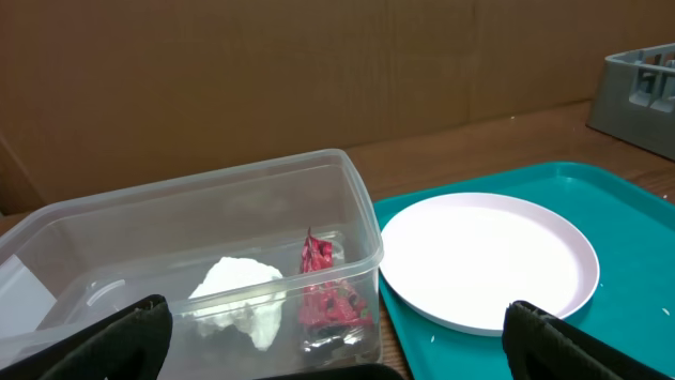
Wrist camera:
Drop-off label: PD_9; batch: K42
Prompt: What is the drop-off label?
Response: The drop-off label is PD_9.

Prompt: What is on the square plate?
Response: The plate is round, and it's empty.

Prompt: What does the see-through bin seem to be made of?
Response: Clear plastic

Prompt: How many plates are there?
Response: There is one plate.

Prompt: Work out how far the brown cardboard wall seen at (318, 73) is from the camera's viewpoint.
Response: Approximately 55.5 cm

